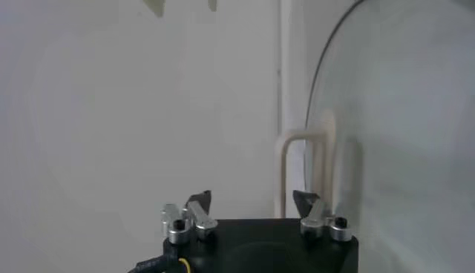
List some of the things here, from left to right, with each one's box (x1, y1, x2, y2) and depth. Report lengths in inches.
- white cabinet door: [0, 0, 278, 273]; 22.7 in
- white cabinet door: [309, 0, 475, 273]; 6.2 in

